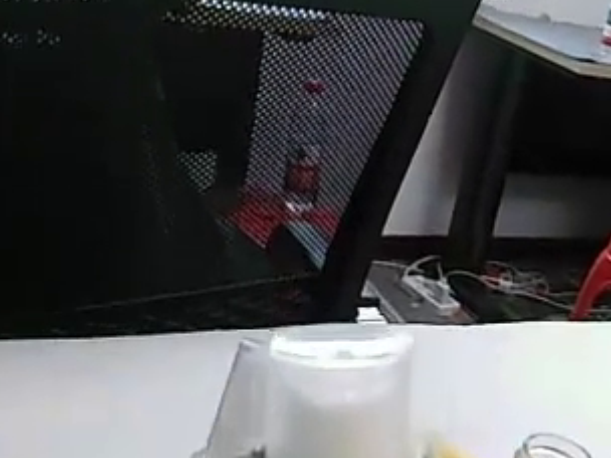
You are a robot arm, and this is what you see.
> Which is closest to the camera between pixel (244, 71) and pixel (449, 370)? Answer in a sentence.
Pixel (449, 370) is nearer the lens.
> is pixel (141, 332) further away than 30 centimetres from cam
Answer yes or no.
Yes.
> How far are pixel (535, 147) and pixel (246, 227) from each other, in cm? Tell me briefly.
Approximately 179.3 centimetres.
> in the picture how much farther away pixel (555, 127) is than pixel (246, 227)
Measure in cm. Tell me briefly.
About 164.9 centimetres.
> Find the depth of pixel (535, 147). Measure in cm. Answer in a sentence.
Its depth is about 235.9 centimetres.
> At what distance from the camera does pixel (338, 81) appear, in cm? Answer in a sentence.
It's 63.4 centimetres away.
